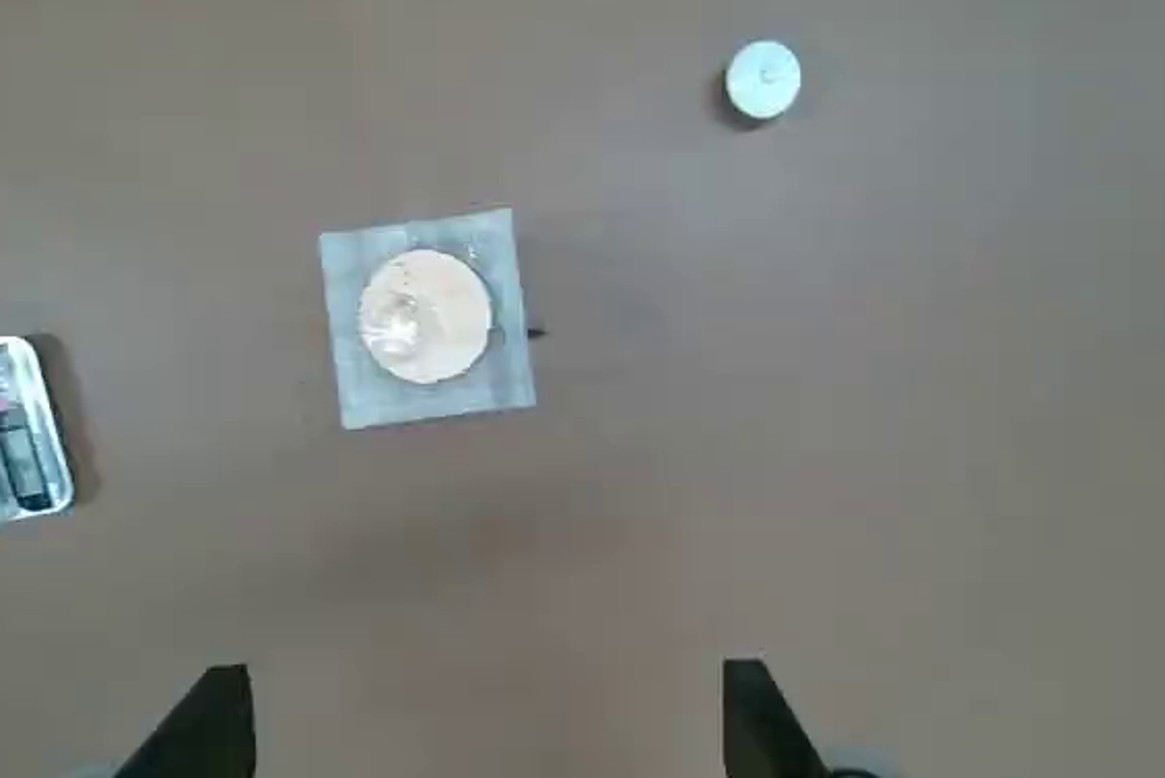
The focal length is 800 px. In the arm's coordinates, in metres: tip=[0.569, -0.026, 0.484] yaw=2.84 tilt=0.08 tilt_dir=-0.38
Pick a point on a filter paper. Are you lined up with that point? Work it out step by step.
Filter paper: pixel (427, 318)
Where the gripper would land: (578, 390)
Offset right in the picture ≈ -0.090 m
Offset up in the picture ≈ 0.059 m
Picture right, in the arm's axes = (cos(yaw), sin(yaw)) = (cos(2.84), sin(2.84)) = (-0.955, 0.297)
Picture up, in the arm's axes = (-sin(yaw), cos(yaw)) = (-0.297, -0.955)
Move = offset right × picture right + offset up × picture up = -0.090 × (-0.955, 0.297) + 0.059 × (-0.297, -0.955) = (0.068, -0.083) m
Goal = tip + move = (0.569, -0.026) + (0.068, -0.083) = (0.637, -0.109) m
Length of the move = √(0.068² + (-0.083)²) = 0.107 m
Lined up (within 0.02 m)? 0.107 ≥ 0.02, so no
